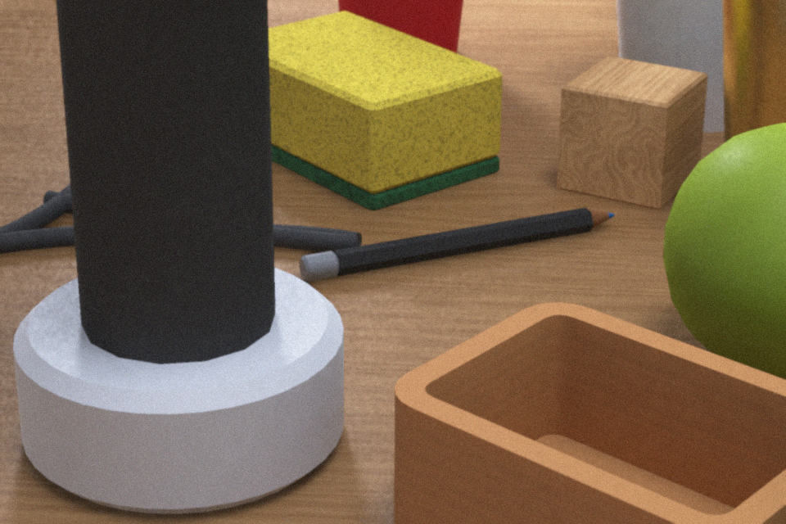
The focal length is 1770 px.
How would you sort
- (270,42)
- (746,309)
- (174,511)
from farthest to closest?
(270,42), (746,309), (174,511)

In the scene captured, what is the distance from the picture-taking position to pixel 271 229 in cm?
45.2

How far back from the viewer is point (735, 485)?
17.24 inches

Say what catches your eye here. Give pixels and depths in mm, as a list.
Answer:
- pencil (449, 243): 577 mm

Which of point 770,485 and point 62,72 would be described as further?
point 62,72

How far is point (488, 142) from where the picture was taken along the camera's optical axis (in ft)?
2.094

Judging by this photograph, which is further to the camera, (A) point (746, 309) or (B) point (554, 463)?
(A) point (746, 309)

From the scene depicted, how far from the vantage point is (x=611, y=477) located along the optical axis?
38.6cm

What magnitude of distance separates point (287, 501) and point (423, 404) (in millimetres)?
55

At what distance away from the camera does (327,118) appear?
0.620 meters

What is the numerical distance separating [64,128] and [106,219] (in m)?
0.268

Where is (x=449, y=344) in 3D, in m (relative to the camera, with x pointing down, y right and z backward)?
(0.024, 0.017, -0.526)

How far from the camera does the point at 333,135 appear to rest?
0.619 metres

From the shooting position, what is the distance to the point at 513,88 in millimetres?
731

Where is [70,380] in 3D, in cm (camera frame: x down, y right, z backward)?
(2.9, -7.9, -43.4)

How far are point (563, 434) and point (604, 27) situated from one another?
1.222ft

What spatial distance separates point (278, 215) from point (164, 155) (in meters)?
0.195

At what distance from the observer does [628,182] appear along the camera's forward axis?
618 mm
